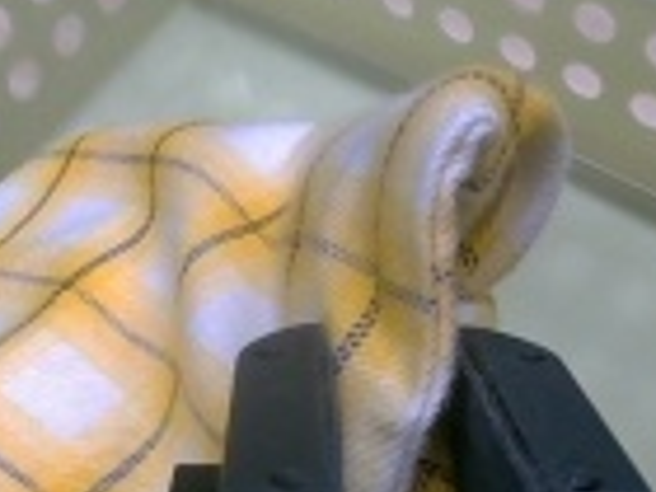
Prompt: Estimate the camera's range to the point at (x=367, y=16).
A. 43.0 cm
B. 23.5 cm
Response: B. 23.5 cm

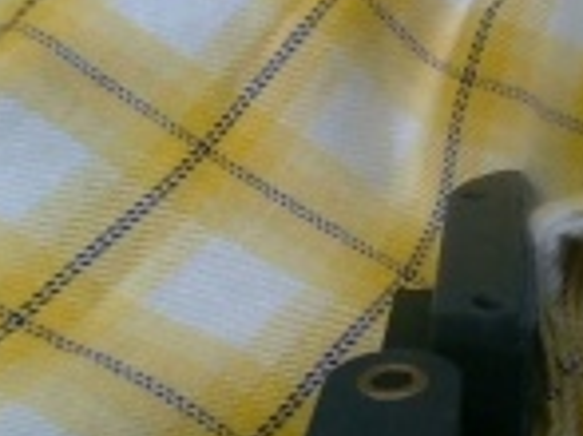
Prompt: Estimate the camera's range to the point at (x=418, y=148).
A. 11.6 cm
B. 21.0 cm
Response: A. 11.6 cm

